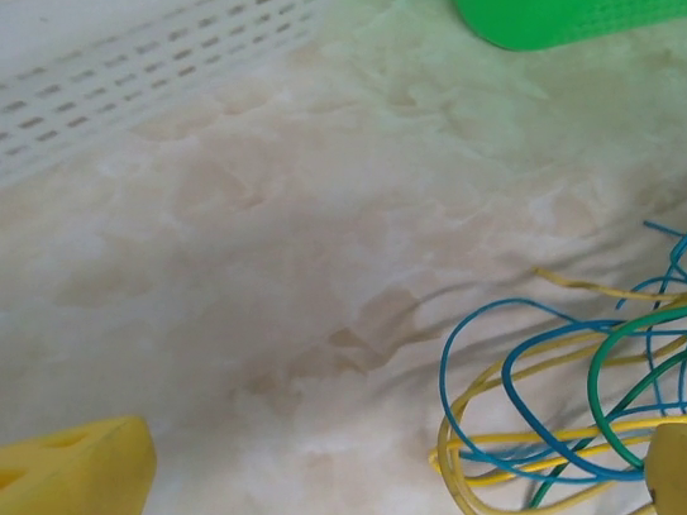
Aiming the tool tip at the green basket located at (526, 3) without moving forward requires 5.4 cm right and 7.9 cm up.
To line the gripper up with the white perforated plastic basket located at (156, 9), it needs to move 5.8 cm left.
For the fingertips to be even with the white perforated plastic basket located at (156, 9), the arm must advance 6.2 cm.
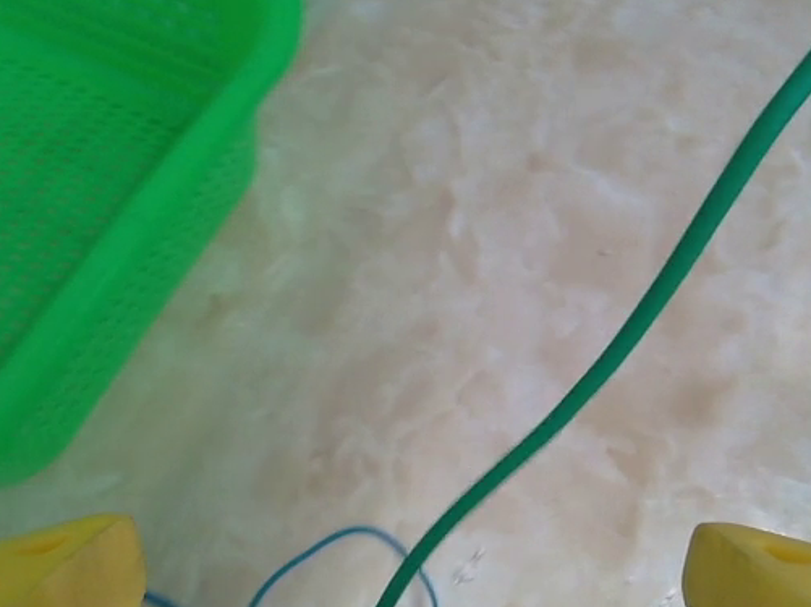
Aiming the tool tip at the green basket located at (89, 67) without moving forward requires 16.9 cm left and 4.6 cm up.
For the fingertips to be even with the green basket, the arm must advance 28.2 cm.
